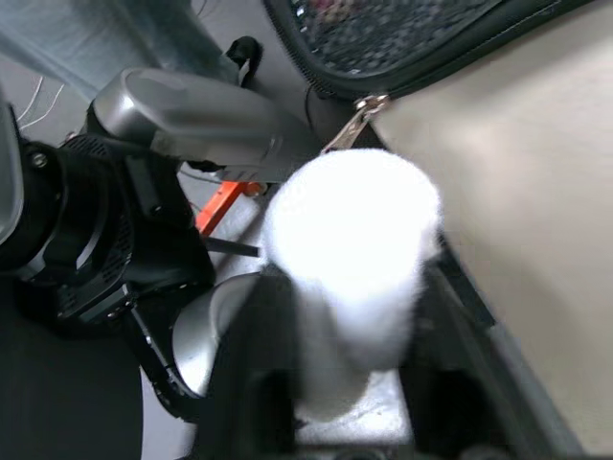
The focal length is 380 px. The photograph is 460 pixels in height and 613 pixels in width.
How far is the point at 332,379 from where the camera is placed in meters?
0.075

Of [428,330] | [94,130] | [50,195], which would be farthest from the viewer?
[94,130]

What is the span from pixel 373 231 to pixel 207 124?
0.326m

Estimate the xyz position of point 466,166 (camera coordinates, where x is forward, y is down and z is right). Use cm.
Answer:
(14.5, -2.4, 6.4)

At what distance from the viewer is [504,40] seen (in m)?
0.136

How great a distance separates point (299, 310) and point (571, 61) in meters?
0.141

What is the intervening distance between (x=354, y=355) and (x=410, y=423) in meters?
0.015

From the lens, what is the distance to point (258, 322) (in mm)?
68

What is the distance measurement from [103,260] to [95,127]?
0.174 meters

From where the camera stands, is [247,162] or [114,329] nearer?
[114,329]

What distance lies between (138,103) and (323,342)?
0.978 feet

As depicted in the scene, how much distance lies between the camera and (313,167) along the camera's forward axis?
0.083 metres

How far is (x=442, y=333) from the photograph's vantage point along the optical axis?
6.4 cm

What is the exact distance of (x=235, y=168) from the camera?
1.453ft

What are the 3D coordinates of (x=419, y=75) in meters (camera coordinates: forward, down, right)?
(0.144, -0.059, 0.045)

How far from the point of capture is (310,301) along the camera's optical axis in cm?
7.5

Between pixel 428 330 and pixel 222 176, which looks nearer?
pixel 428 330

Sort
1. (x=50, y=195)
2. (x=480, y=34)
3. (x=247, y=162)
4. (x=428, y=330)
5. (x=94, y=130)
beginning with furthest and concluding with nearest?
(x=247, y=162), (x=94, y=130), (x=50, y=195), (x=480, y=34), (x=428, y=330)

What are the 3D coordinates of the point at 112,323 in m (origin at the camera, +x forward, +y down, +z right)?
(0.212, 0.053, -0.106)

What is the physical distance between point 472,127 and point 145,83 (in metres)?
0.277

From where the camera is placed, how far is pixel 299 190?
82 mm

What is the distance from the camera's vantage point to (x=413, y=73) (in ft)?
0.470

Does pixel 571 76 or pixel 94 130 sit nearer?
pixel 571 76
